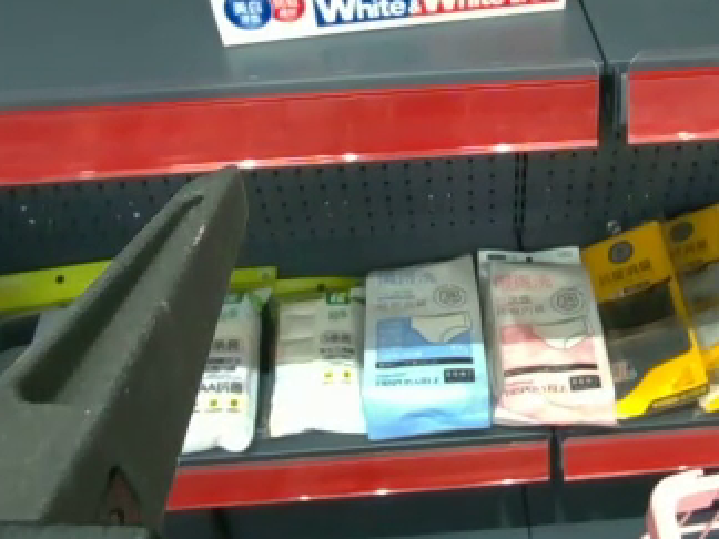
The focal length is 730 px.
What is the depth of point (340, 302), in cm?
79.7
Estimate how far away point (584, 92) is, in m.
0.392
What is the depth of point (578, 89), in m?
0.392
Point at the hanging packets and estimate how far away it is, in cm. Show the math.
Pixel: (420, 347)
Opposite edges: (364, 354), (481, 341)
Size in the image = √((481 − 364)² + (354 − 341)²) = 118 px
True size ≈ 11.6 cm
Depth = focal length × true size ÷ size in the image = 730 × 11.6 ÷ 118 = 71.8 cm
